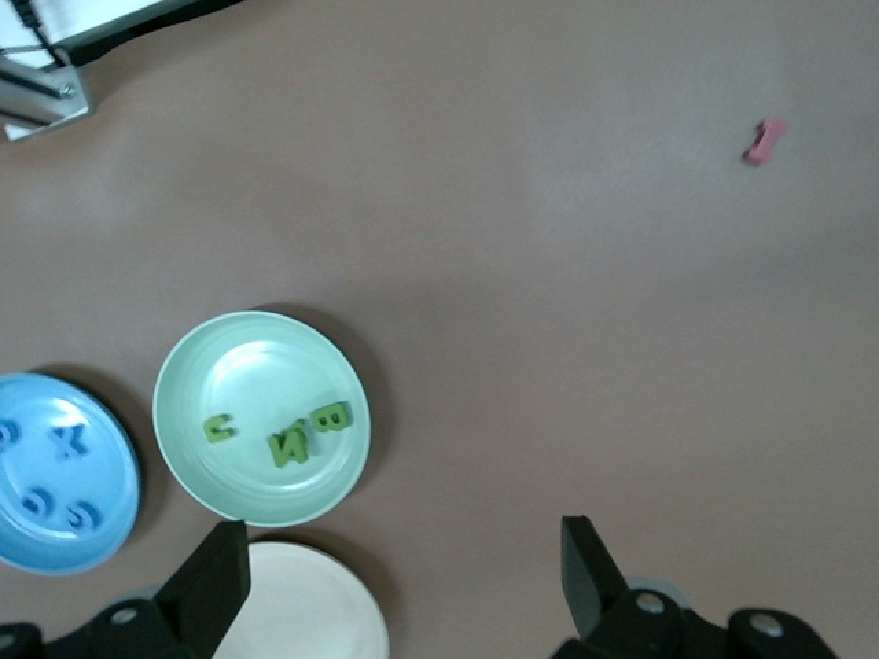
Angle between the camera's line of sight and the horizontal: 80°
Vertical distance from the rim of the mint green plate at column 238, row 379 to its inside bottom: 2 centimeters
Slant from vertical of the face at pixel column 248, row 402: 89°
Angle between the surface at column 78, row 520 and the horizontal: 5°
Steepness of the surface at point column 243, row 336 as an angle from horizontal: 23°
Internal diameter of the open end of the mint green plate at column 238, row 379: 19 centimeters
